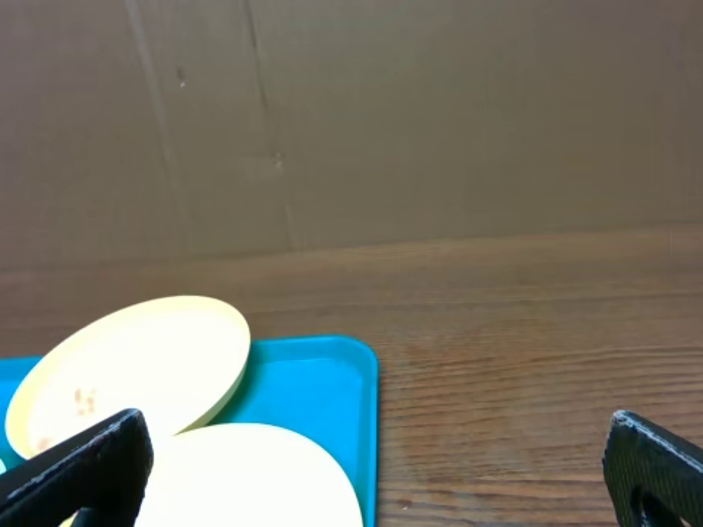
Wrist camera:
**Check the distance from my fingertips to the tray at (328, 372). Reply in plain English.**
I'd put it at 12.2 inches.

